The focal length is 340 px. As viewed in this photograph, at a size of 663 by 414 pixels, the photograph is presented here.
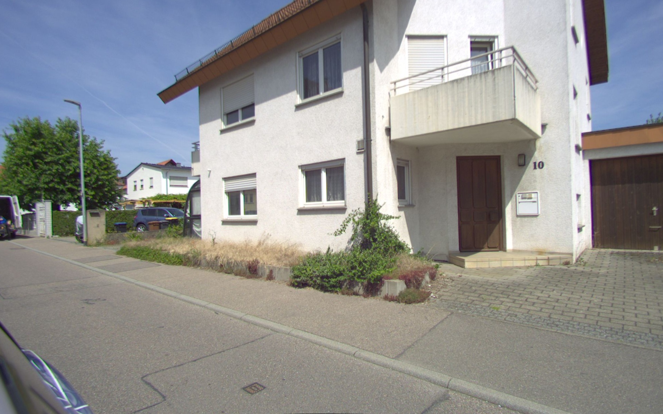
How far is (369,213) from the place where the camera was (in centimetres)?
679

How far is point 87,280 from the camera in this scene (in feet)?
25.9

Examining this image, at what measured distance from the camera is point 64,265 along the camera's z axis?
34.4ft

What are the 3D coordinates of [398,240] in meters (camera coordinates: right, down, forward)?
(1.36, 0.65, 6.52)

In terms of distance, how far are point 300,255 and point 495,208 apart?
4.51 metres

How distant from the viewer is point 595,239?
876 cm

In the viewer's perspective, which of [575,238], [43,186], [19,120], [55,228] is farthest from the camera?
[19,120]

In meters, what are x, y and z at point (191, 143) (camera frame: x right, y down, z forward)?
(-4.90, -2.20, 12.48)

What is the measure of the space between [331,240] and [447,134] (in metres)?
3.25

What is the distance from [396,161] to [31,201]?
26470mm

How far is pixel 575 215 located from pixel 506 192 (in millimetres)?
1326

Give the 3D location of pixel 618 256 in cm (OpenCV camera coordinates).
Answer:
(621, 105, 732)

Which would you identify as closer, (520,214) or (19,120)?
(520,214)

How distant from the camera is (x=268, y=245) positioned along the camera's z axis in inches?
355

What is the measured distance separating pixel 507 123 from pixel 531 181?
6.39 feet

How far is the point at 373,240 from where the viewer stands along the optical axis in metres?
6.51

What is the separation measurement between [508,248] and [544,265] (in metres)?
0.93

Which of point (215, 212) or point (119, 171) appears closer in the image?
point (215, 212)

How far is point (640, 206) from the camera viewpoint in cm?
826

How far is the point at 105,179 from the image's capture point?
26.1 m

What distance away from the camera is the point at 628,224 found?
27.5 feet

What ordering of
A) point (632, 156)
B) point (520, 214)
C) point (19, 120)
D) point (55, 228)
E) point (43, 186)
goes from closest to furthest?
point (520, 214), point (632, 156), point (55, 228), point (43, 186), point (19, 120)

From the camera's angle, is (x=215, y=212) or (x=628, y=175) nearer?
(x=628, y=175)
